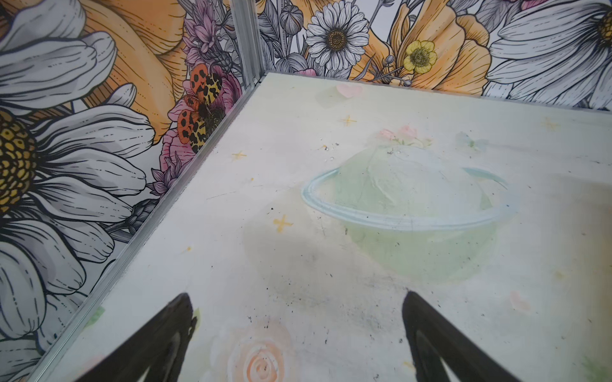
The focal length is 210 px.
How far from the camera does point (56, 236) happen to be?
228mm

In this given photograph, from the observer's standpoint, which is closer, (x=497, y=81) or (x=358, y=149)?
(x=358, y=149)

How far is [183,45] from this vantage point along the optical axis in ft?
1.100

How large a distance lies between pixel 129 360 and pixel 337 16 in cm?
51.8

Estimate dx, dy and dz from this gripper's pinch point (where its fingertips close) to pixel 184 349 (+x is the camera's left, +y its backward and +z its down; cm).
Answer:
(4.6, 0.5, 1.3)

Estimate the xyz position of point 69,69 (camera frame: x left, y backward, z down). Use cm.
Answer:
(22.7, -21.2, -10.6)

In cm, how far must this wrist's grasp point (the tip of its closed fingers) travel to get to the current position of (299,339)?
13.2

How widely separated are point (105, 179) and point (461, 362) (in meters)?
0.354

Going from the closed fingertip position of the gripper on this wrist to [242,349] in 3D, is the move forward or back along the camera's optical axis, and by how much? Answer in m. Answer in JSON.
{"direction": "forward", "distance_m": 0.101}

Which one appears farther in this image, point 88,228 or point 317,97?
point 317,97

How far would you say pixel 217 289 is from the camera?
8.87 inches

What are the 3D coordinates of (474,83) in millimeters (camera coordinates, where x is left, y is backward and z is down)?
(-350, -428, -188)

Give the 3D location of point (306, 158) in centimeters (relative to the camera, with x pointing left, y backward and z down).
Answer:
(-1.1, -33.1, -3.7)

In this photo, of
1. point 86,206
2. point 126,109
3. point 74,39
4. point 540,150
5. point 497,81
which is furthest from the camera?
point 497,81

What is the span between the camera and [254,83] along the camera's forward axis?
0.538 m

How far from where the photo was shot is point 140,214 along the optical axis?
32.2cm

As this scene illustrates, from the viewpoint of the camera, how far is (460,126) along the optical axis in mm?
359

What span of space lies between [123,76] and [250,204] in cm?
21.0

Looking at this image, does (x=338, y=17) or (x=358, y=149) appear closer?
(x=358, y=149)

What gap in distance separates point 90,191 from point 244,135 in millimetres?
210

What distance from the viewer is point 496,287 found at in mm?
215

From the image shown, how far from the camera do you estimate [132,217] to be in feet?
1.016

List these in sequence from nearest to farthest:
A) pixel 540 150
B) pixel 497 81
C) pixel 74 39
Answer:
pixel 74 39
pixel 540 150
pixel 497 81

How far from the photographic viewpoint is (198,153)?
0.417 m

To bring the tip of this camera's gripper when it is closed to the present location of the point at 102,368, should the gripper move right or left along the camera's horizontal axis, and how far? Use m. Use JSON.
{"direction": "left", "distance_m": 0.053}

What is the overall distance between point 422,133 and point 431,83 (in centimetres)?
17.3

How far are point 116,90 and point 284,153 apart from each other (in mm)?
219
